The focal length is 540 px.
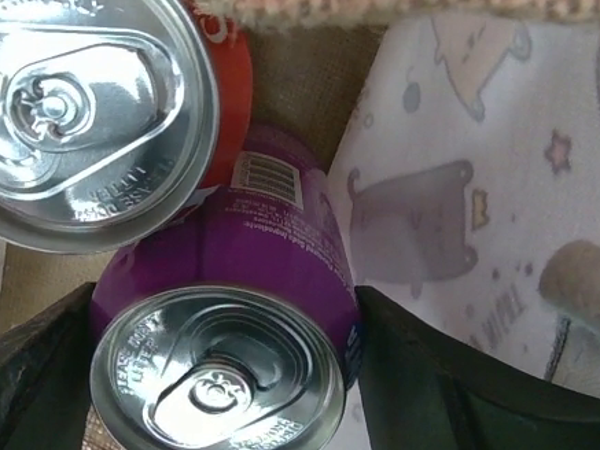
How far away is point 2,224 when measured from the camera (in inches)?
3.55

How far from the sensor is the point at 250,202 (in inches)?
4.84

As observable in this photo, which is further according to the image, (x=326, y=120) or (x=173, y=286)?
(x=326, y=120)

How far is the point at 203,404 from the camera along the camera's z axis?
0.110 m

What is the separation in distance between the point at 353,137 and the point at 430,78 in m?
0.049

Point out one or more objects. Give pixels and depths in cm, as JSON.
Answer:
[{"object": "purple can", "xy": [217, 379], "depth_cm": 10.6}, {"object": "red can", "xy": [52, 84], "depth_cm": 8.1}, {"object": "bag", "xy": [492, 159], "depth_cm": 11.8}]

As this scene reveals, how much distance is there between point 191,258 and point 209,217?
0.50 inches

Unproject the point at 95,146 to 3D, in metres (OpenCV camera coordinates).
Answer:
(-0.034, -0.013, 0.086)

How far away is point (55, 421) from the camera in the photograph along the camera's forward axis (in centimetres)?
10.4

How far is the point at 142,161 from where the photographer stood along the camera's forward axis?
0.289 feet

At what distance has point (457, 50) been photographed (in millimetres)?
137

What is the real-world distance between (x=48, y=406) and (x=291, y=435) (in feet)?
0.167

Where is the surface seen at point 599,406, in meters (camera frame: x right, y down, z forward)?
(0.039, 0.024, 0.074)

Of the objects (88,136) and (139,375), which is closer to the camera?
(88,136)

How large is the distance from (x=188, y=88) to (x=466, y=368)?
0.211 ft

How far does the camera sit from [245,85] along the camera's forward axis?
9.3cm

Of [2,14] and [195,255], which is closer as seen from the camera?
[2,14]

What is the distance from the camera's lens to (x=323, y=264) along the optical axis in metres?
0.119
